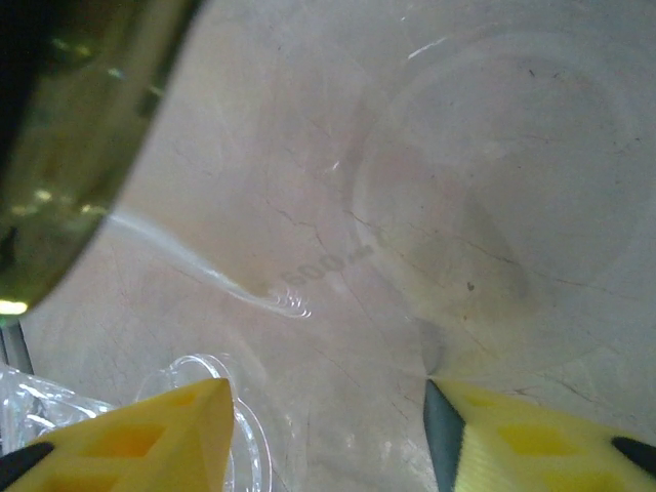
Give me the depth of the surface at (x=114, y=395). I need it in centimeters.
Looks like 23.5cm.

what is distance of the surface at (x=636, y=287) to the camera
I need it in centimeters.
Somewhere near 9.3cm.

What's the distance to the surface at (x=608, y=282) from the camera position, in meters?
Roughly 0.096m from the viewpoint.

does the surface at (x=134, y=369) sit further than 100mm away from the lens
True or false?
true

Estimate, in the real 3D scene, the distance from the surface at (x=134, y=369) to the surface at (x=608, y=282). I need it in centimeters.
roughly 22.6cm

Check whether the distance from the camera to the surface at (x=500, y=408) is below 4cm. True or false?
false

